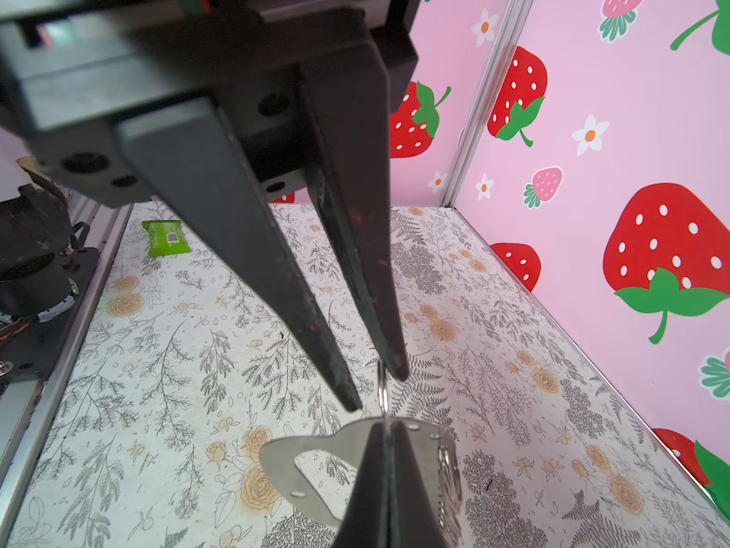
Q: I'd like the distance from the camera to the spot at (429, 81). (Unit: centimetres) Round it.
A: Roughly 67 centimetres.
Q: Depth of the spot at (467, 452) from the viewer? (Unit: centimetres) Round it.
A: Roughly 37 centimetres.
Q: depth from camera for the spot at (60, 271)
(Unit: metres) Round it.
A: Roughly 0.40 metres.
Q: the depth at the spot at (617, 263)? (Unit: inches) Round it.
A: Roughly 19 inches.
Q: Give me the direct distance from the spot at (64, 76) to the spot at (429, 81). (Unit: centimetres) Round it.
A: Roughly 74 centimetres.
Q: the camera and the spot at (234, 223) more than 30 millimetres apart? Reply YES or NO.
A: YES.
